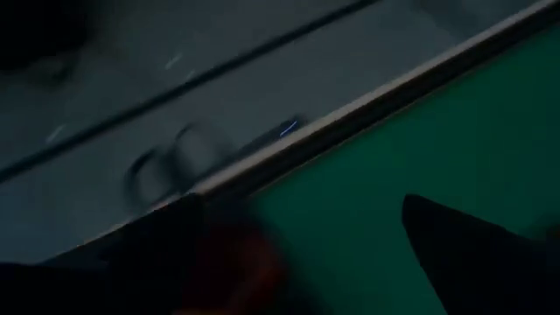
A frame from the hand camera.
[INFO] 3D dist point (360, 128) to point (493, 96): 162mm
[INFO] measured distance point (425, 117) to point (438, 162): 57mm
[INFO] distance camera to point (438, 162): 301mm
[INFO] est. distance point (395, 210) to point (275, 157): 136mm
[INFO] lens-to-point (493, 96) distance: 328mm
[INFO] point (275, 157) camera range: 307mm
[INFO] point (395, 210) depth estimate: 285mm
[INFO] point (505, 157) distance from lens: 296mm
